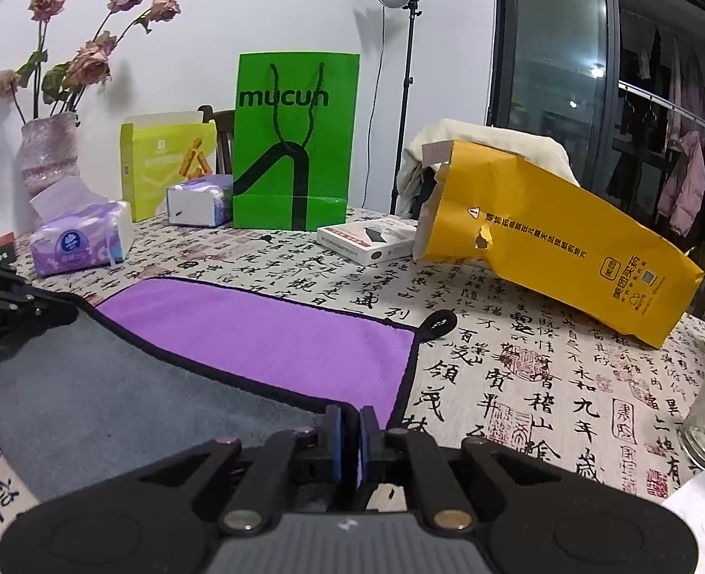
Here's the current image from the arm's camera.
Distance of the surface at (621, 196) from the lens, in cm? About 246.0 cm
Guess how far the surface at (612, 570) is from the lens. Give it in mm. About 29 mm
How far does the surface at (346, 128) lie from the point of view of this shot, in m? About 0.476 m
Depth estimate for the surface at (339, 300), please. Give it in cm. About 33.9 cm
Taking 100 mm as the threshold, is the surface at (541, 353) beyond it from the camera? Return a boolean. True
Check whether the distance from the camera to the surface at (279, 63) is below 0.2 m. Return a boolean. False
